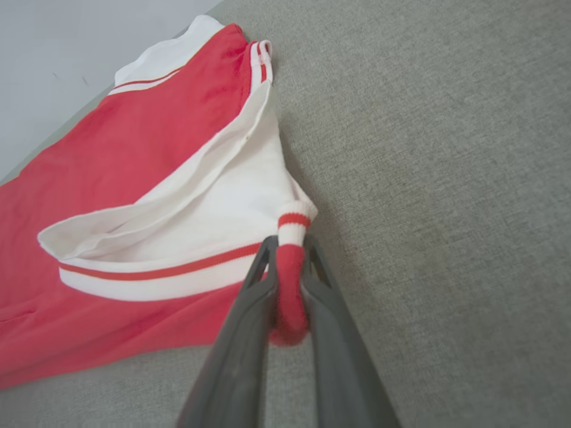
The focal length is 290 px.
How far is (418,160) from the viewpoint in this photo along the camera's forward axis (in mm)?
114

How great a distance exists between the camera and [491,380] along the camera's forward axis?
76mm

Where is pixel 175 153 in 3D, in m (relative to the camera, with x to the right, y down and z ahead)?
(-0.071, -0.039, 0.197)

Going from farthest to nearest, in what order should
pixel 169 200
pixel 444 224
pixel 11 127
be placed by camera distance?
pixel 11 127 → pixel 169 200 → pixel 444 224

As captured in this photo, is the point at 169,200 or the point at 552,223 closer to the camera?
the point at 552,223

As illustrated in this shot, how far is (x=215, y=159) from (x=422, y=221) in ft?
0.348

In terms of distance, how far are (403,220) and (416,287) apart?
0.025 metres

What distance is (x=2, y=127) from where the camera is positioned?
1.917ft

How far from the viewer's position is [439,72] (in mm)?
126

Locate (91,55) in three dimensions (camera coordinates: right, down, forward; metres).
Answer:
(-0.325, -0.266, 0.518)

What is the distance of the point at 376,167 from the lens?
122 millimetres

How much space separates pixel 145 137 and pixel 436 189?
19.7 centimetres

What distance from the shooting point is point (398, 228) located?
0.106m

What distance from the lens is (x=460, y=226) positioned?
0.096 metres

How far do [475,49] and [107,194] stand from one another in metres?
0.229

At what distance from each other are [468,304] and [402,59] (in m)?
0.115

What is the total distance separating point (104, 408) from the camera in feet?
0.457

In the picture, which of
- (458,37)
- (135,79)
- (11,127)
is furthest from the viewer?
(11,127)

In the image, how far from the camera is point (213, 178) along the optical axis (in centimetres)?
15.5

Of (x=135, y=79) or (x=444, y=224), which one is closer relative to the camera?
(x=444, y=224)

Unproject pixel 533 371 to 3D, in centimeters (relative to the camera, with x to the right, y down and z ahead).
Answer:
(6.9, 4.3, 7.2)

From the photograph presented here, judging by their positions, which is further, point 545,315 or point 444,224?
point 444,224

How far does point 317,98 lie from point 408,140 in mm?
57
